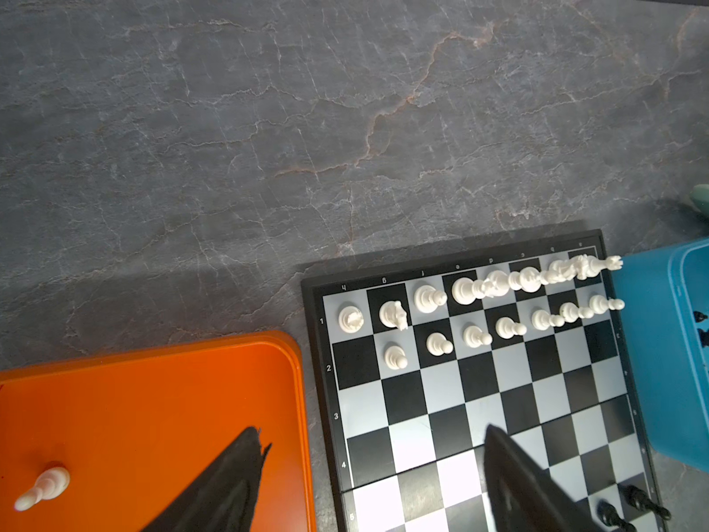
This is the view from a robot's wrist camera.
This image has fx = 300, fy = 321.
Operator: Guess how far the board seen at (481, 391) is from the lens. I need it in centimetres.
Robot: 22.8 cm.
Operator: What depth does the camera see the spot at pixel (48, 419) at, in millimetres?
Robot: 198 mm.
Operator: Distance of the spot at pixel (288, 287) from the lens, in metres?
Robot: 0.233 m.
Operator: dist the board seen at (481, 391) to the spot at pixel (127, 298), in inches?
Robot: 10.5 in.
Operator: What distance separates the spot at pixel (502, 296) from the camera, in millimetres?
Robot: 240 mm.
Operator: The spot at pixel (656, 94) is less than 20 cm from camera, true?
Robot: No.
